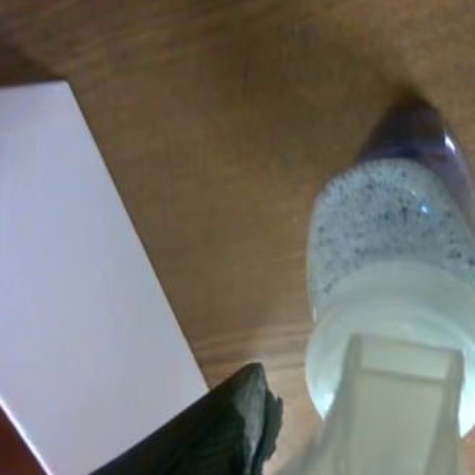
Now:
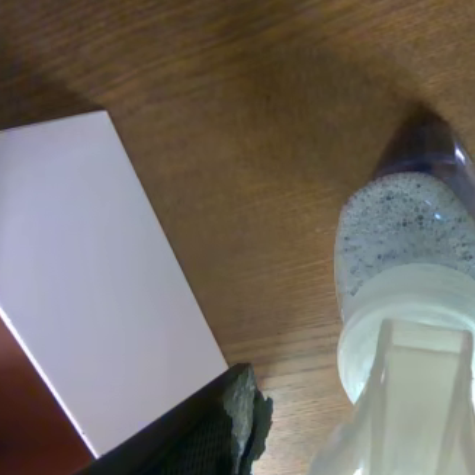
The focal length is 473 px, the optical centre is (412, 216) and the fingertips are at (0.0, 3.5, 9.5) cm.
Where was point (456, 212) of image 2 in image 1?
[445, 206]
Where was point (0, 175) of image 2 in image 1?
out of view
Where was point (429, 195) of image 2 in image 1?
[415, 185]
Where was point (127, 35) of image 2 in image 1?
[91, 0]
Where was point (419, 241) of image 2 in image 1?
[402, 236]
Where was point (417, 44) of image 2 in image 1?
[408, 24]
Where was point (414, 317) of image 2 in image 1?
[390, 324]
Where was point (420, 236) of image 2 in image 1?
[404, 230]
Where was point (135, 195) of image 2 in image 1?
[98, 176]
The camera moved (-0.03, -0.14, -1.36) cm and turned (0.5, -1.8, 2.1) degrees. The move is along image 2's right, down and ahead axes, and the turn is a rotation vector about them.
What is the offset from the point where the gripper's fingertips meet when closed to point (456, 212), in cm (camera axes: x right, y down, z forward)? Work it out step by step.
In image 1: (445, 206)
Lens distortion: small
With the camera's turn undone = (445, 206) rotated by (-0.5, 1.8, -2.1) degrees = (460, 209)
Disparity in x = 460 − 456 = 4 px, too small to triangulate
Depth ≈ 12.7 cm
Right of the camera = (x − centre x) × depth / focal length = (456 − 412) × 12.7 / 473 = 1.2 cm
Down from the camera = (y − centre y) × depth / focal length = (212 − 216) × 12.7 / 473 = -0.1 cm
Offset = (right, down, depth) − fingertips = (1.2, -0.1, 12.7) − (0.0, 3.5, 9.5) = (1.2, -3.6, 3.2) cm
Would closing now pinch that exact spot? no
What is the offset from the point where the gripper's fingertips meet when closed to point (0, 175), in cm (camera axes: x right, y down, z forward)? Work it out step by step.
In image 1: out of view, so can't triangulate
Depth ≈ 17.0 cm
Right of the camera ≈ -15.0 cm
Down from the camera ≈ -1.5 cm
Offset = (right, down, depth) − fingertips = (-15.0, -1.5, 17.0) − (0.0, 3.5, 9.5) = (-15.0, -5.0, 7.5) cm
Would closing now pinch that exact spot? no
